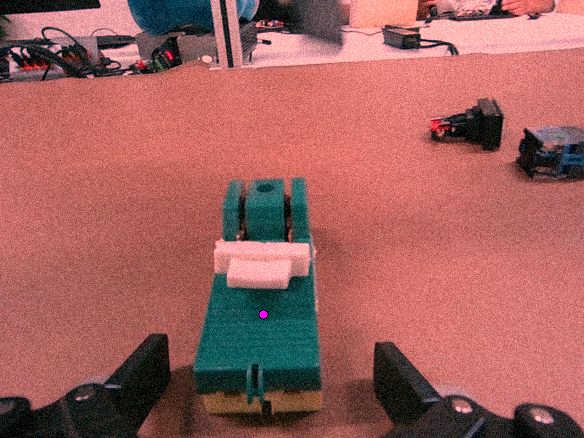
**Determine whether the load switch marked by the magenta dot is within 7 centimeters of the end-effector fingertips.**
Yep.

